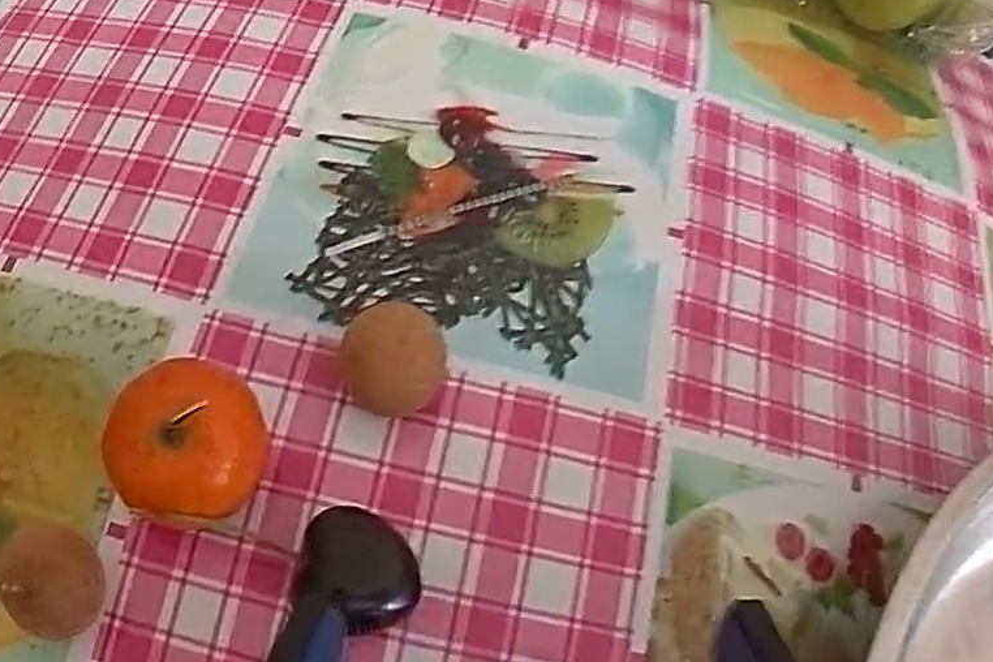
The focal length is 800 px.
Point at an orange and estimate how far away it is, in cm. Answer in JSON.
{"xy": [184, 442], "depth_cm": 15.4}
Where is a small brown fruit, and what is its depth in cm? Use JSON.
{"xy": [394, 355], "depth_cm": 18.0}
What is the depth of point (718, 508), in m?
0.205
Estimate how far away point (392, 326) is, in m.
0.182
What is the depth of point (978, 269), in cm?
26.6
